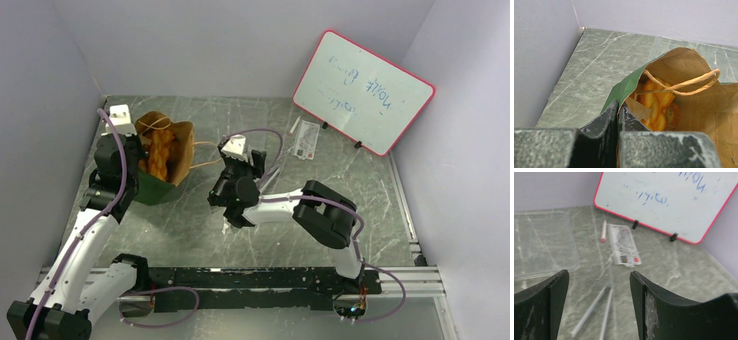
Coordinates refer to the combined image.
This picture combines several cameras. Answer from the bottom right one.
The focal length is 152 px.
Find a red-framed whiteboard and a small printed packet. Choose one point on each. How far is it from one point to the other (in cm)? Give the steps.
Red-framed whiteboard: pixel (664, 196), depth ≈ 50.3 cm
Small printed packet: pixel (624, 245), depth ≈ 49.4 cm
Difference in the image plane ≈ 21.3 cm
Depth difference = 50.3 − 49.4 = 0.9 cm
Total distance = √(difference in the image plane² + depth difference²) = √(21.3² + 0.9²) = 21.3 cm
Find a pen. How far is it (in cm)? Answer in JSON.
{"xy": [603, 231], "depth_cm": 51.3}
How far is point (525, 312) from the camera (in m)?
0.072
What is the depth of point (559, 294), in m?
0.124
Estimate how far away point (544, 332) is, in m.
0.094
